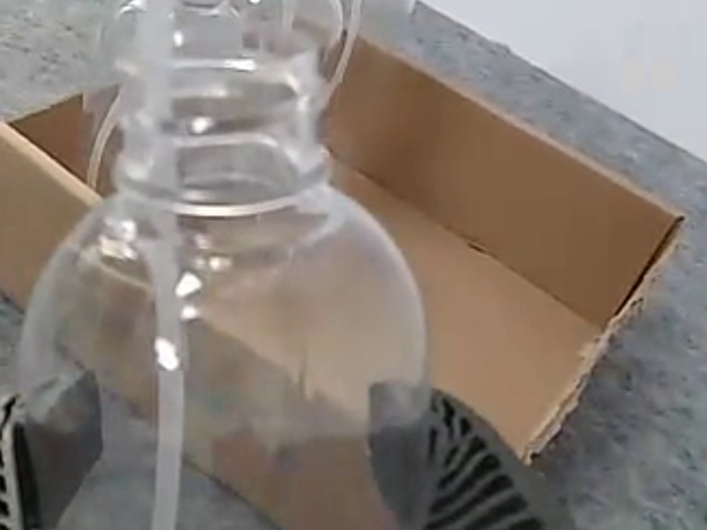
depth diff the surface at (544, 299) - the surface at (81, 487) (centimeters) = 26.4
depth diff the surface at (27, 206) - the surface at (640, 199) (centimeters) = -7.7
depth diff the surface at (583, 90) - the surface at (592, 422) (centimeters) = 23.4
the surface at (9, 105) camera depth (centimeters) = 38.3
